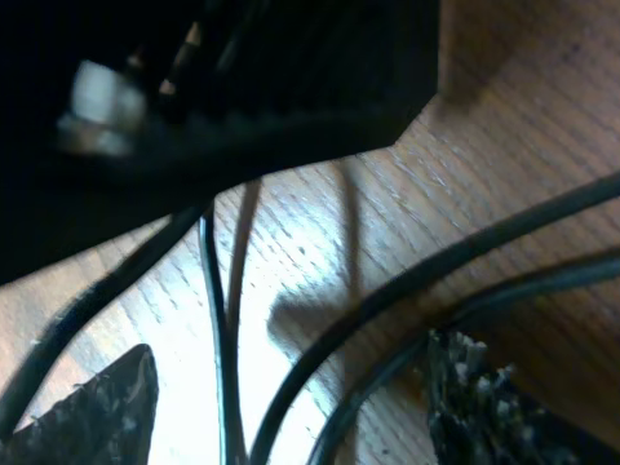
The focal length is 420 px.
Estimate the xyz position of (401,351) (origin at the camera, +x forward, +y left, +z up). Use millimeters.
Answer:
(104, -22, -29)

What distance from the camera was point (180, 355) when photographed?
0.428 ft

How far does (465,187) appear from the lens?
99 millimetres

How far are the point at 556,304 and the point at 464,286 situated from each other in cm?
1.8

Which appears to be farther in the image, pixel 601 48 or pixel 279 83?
pixel 601 48

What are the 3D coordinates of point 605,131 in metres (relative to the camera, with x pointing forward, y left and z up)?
(0.089, -0.060, 0.021)

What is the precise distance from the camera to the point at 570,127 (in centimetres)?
9.1

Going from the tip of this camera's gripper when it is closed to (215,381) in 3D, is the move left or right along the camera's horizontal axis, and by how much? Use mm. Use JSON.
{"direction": "left", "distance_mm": 22}

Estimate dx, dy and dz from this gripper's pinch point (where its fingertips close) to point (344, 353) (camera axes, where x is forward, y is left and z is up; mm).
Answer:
(15, -16, 3)

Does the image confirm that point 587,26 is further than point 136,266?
No

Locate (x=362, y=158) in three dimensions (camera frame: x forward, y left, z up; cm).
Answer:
(10.7, -1.3, 1.9)

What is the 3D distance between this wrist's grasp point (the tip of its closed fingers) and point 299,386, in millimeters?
22

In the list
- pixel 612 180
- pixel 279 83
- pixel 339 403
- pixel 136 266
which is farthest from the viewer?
pixel 136 266

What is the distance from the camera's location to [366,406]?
10.8 cm

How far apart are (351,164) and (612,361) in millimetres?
69

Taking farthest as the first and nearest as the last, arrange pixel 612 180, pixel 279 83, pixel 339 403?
pixel 339 403 → pixel 612 180 → pixel 279 83

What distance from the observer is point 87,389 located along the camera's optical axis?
0.229ft

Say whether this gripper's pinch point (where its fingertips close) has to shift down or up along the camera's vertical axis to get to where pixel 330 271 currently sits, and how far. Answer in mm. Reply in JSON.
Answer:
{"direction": "up", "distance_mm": 24}

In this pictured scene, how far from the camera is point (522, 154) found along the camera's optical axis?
9.4 centimetres

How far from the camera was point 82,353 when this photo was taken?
0.148m

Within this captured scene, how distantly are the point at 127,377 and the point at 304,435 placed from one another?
5.6 centimetres

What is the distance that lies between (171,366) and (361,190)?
0.270 ft

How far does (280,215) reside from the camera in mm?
116

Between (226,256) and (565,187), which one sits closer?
(565,187)

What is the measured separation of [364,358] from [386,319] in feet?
0.039

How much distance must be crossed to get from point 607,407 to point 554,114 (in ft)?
0.201

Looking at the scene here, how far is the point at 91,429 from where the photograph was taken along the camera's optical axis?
64 millimetres
